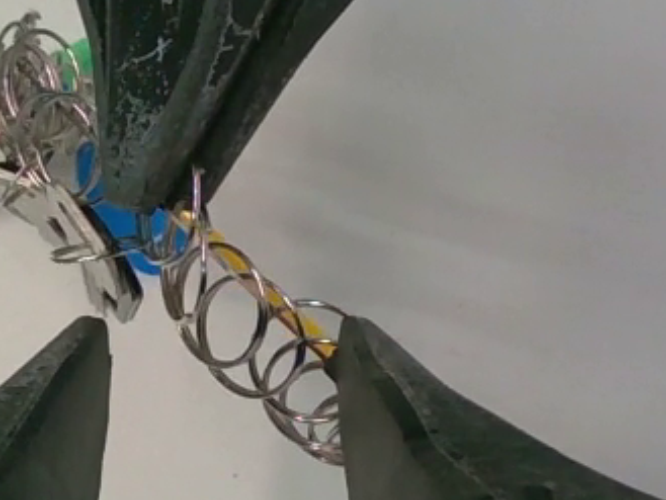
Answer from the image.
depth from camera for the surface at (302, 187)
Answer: About 303 mm
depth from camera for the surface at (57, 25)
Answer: About 278 mm
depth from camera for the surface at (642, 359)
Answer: About 343 mm
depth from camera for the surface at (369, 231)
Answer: About 310 mm
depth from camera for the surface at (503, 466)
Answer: About 89 mm
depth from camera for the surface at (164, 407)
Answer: About 279 mm
